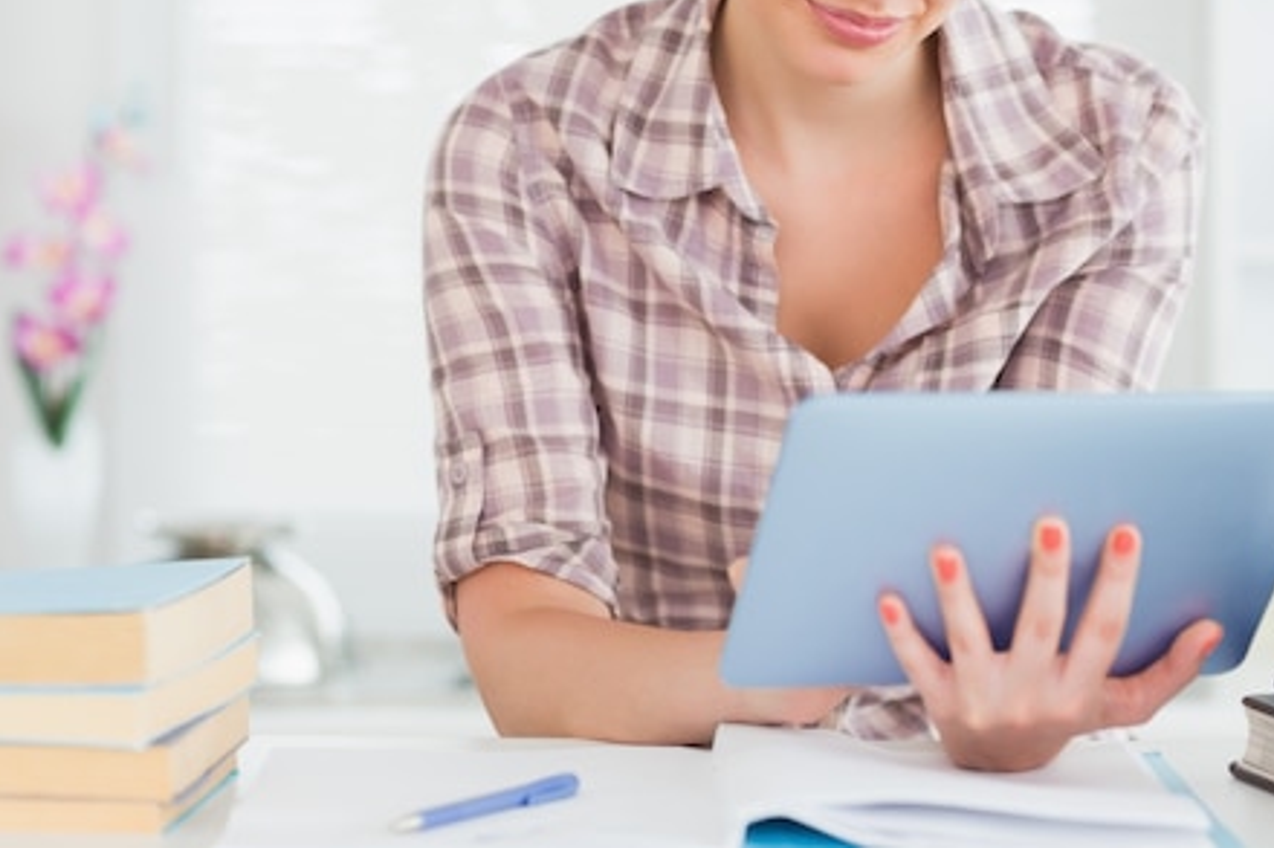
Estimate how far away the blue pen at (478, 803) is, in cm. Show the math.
Edges: (392, 828), (580, 782)
Physical size across the line of sight ≈ 8.0 cm
Apparent size = √((580 - 392)² + (828 - 782)²) = 194 px
Focal length ≈ 4200 px
Depth = focal length × physical size / apparent size = 4200 × 8.0 / 194 = 173.2 cm
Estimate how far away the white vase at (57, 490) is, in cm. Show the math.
Edges: (76, 414), (76, 566)
Physical size across the line of sight ≈ 12.0 cm
Apparent size = 566 - 414 = 152 px
Depth = focal length × physical size / apparent size = 4200 × 12.0 / 152 = 331.6 cm
